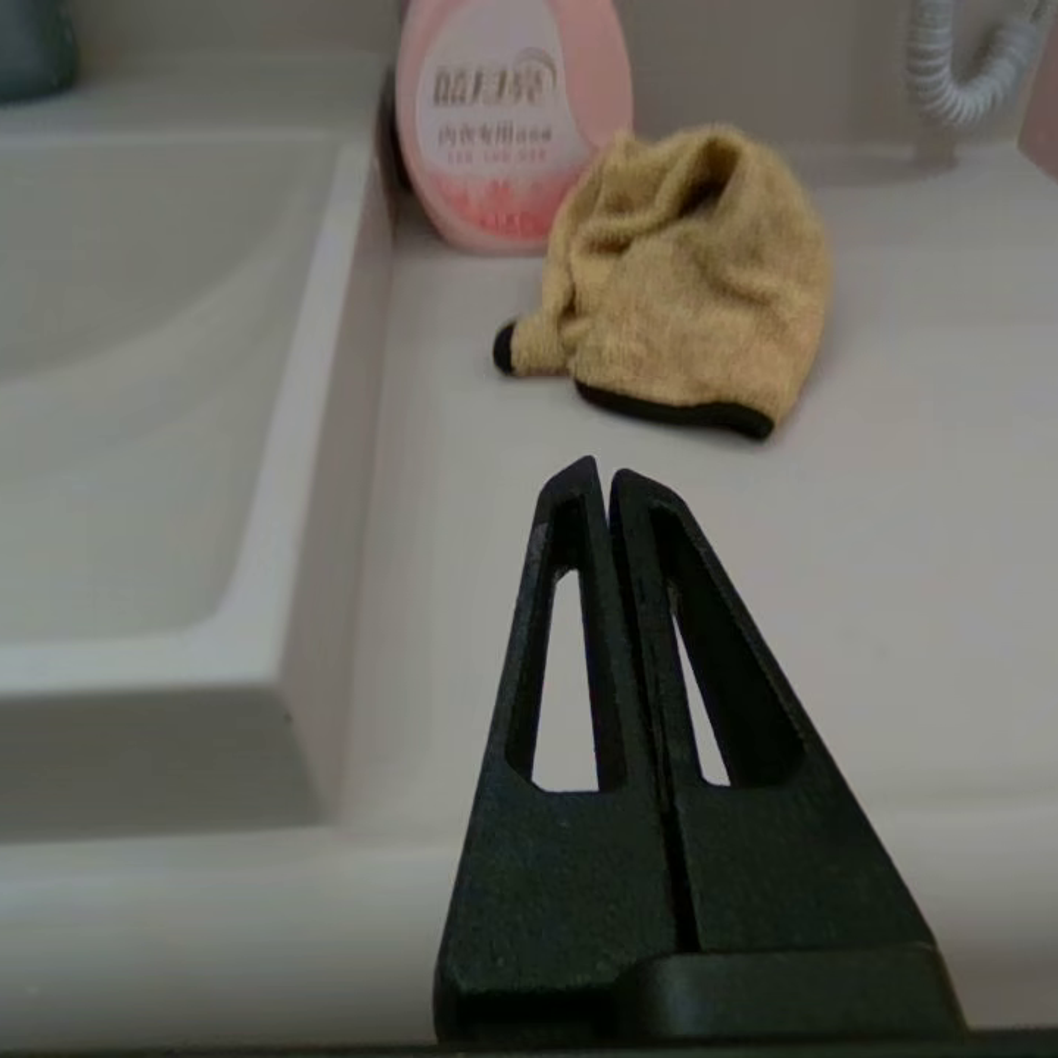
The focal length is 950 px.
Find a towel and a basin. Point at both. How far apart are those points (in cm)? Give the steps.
Towel: at (676, 321), depth ≈ 36.9 cm
Basin: at (22, 310), depth ≈ 45.9 cm
Gap across the image ≈ 30.8 cm
Depth gap = 45.9 - 36.9 = 9.0 cm
Distance = √(gap across the image² + depth gap²) = √(30.8² + 9.0²) = 32.1 cm
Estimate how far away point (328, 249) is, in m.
0.353
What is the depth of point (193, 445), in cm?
40.0
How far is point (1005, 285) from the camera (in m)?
0.434
